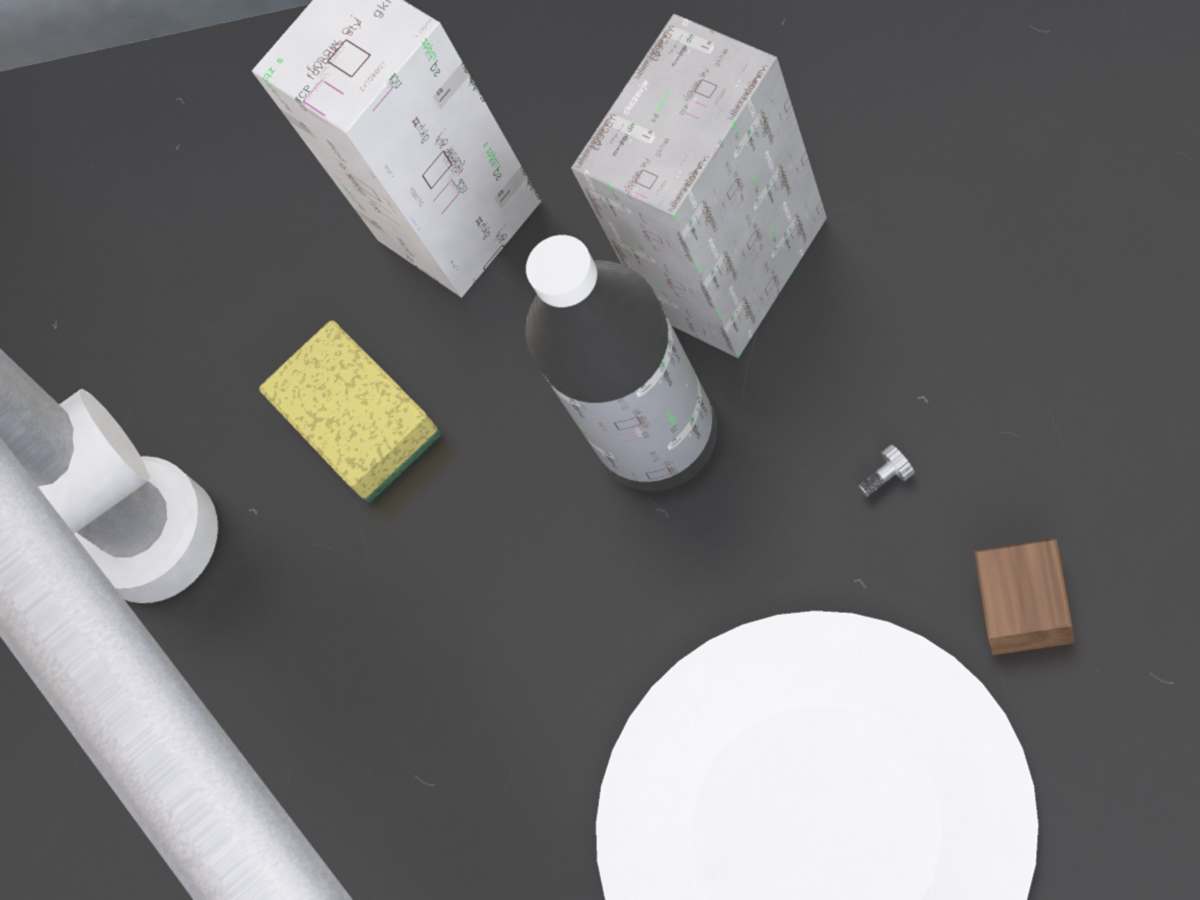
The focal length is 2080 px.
Operator: Tell me the distance from the viewpoint to the spot at (x=286, y=137). Roughly is fine.
Robot: 1263 mm
Operator: Estimate depth: the spot at (x=790, y=122). Roughly is fine.
Robot: 1051 mm
Operator: Tell me by how much the sponge located at (x=350, y=411) is farther from the camera than the box located at (x=705, y=182). Roughly is fine.
Robot: 151 mm
Operator: Let me check the distance from the block located at (x=1024, y=597) to the sponge located at (x=350, y=411). Roughly is fine.
Robot: 382 mm
Operator: Please determine how far apart the bolt located at (x=888, y=470) and the box located at (x=705, y=182) are. Roughly is fine.
Robot: 188 mm
Operator: I need to know: is the block located at (x=1024, y=597) over 2000 mm from the camera? Answer yes or no.
Robot: no
Operator: Estimate the distance from the camera to the spot at (x=999, y=653). Roughly is fine.
Robot: 1037 mm
